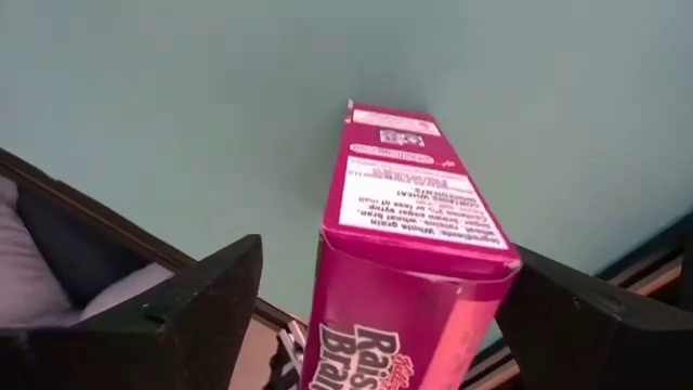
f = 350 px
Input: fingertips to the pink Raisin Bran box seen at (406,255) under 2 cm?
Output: No.
